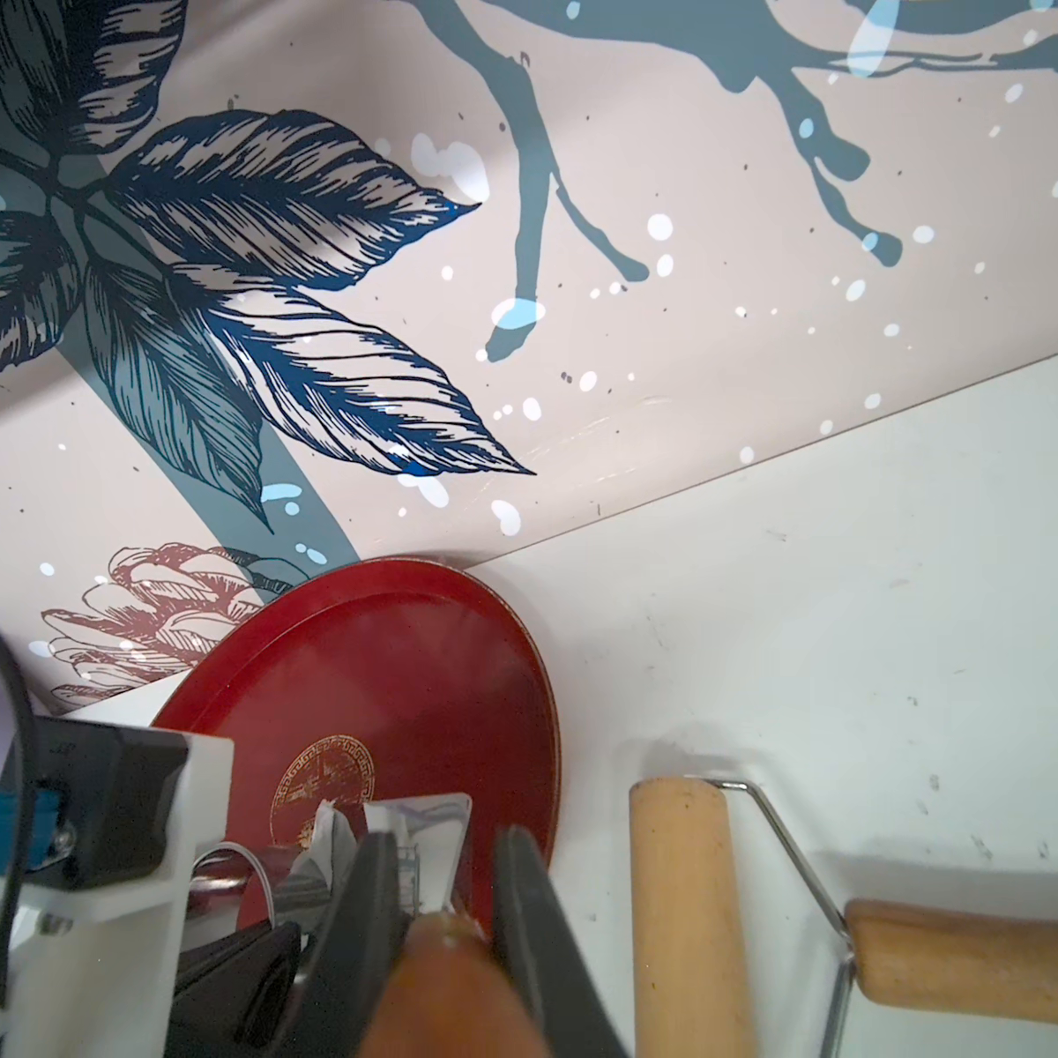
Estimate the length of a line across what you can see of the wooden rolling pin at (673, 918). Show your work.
Actual size ≈ 3.7 cm
Edges: (633, 919), (739, 917)
Size in the image = sqrt((739 - 633)^2 + (919 - 917)^2) = 106 px
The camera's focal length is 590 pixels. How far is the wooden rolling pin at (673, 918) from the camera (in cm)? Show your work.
Distance = focal length * actual size / size in the image = 590 * 3.7 / 106 = 20.6 cm
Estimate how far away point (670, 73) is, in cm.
28.4
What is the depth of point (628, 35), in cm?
27.5
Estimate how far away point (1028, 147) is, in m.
0.309
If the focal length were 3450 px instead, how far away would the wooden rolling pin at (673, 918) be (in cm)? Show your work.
Distance = focal length * actual size / size in the image = 3450 * 3.7 / 106 = 120.4 cm
